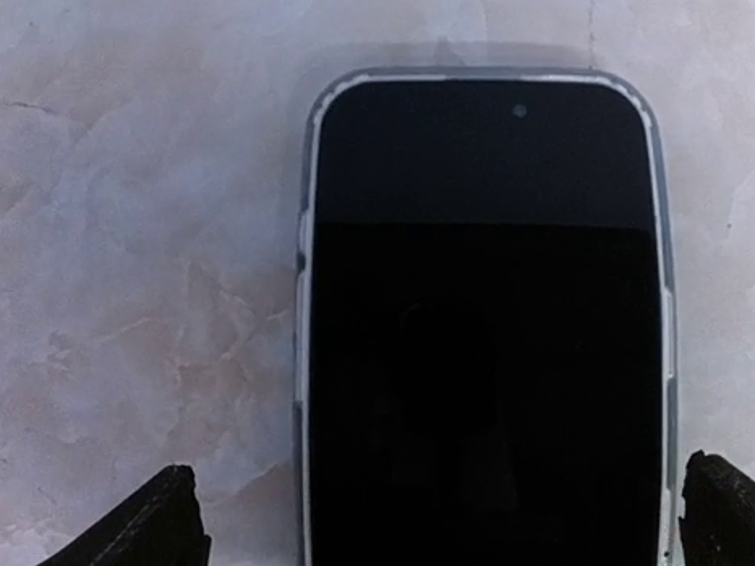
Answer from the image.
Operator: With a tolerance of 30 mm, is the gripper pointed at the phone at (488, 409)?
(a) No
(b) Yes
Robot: b
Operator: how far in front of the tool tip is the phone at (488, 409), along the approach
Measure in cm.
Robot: 1.5 cm
